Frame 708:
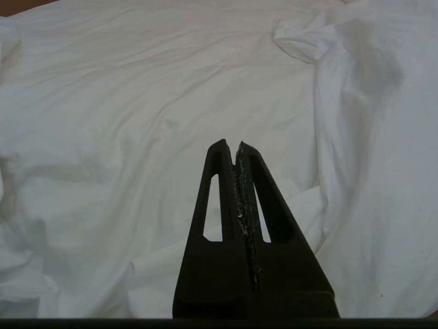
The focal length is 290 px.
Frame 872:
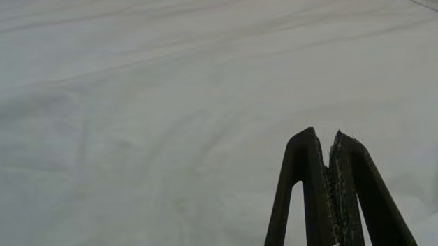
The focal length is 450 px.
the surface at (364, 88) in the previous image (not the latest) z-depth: 390 mm
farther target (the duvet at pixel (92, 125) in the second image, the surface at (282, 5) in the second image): the surface at (282, 5) in the second image
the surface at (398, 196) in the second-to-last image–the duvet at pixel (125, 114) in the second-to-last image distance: 344 mm
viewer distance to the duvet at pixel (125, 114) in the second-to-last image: 406 mm
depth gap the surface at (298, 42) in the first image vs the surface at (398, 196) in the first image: 265 mm
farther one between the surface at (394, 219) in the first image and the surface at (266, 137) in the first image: the surface at (266, 137) in the first image
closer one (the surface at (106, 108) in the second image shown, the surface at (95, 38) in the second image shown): the surface at (106, 108) in the second image shown
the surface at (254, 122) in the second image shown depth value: 391 mm
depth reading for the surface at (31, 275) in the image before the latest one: 392 mm
